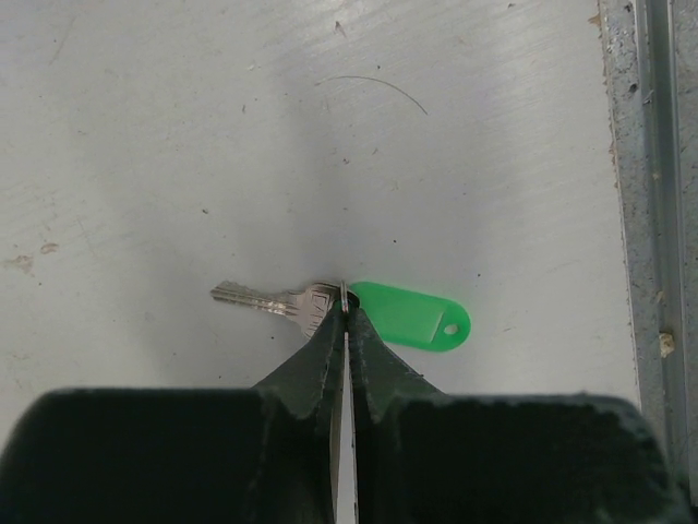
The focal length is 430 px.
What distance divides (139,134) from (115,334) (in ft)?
0.25

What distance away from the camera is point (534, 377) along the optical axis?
16.3cm

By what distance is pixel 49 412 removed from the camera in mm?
34

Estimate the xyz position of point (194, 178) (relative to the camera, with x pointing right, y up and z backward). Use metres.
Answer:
(-0.050, 0.028, -0.137)

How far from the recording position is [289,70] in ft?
0.41

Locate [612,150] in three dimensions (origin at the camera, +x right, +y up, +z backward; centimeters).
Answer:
(8.0, 3.5, -12.9)

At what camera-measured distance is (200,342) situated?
161 millimetres

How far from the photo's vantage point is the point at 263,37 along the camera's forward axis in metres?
0.12

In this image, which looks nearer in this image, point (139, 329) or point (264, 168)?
point (264, 168)

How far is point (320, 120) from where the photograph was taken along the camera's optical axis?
129mm

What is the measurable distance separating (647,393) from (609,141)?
104 mm

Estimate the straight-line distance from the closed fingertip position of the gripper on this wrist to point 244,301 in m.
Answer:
0.04

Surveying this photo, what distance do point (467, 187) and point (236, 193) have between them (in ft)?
0.24

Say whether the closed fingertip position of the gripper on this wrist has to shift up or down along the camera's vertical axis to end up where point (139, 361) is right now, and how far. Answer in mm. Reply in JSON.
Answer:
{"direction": "down", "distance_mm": 19}

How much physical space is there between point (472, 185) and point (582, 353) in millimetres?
79

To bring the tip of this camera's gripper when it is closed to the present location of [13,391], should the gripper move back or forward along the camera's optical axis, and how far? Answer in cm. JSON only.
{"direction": "forward", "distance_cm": 2.4}

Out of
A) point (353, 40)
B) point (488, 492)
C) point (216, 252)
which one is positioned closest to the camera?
point (488, 492)

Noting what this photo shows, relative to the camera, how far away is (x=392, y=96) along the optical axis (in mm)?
126

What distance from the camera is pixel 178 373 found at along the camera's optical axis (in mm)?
167

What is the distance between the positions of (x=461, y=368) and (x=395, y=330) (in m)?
0.03

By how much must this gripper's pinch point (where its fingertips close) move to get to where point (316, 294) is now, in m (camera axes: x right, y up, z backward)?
(-0.012, 0.008, -0.001)

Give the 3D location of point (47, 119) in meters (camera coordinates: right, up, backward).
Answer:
(-0.094, 0.045, -0.131)

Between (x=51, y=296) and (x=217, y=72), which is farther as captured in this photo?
(x=51, y=296)

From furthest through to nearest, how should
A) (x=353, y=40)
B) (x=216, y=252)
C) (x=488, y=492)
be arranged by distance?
(x=216, y=252) > (x=353, y=40) > (x=488, y=492)

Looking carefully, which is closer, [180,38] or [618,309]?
[180,38]

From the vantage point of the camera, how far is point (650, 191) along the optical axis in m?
0.14

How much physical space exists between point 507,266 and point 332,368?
0.08m
